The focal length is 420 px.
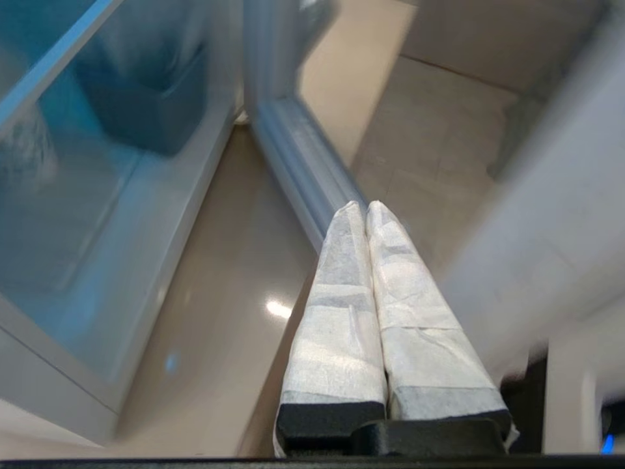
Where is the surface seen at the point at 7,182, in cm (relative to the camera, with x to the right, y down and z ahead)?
(-23.9, -4.0, 33.7)

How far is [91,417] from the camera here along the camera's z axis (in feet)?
0.913

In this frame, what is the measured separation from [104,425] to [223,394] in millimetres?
88

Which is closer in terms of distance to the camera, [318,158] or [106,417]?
[106,417]

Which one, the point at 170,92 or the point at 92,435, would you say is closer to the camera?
the point at 92,435

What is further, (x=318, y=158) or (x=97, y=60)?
(x=318, y=158)

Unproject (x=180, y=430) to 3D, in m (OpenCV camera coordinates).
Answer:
(-0.102, 0.151, 0.325)

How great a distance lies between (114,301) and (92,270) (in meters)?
0.035

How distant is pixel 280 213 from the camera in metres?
0.458

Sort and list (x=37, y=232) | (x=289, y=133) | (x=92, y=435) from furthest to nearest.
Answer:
(x=289, y=133)
(x=37, y=232)
(x=92, y=435)

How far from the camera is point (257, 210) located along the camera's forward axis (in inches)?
17.98

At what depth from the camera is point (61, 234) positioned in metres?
0.351

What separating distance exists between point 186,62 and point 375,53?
1.247ft

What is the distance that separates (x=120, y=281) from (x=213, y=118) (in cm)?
19.7

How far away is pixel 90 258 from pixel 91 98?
0.133 m

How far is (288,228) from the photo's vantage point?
1.469ft

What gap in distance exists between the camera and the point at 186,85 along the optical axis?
14.89 inches

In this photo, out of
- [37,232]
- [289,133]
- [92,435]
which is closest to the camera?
[92,435]

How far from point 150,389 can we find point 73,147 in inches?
8.58

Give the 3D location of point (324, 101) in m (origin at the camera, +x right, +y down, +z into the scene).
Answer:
(0.016, -0.180, 0.576)

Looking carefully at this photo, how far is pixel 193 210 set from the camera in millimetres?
406

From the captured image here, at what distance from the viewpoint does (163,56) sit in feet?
1.183

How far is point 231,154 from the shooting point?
49.8 centimetres
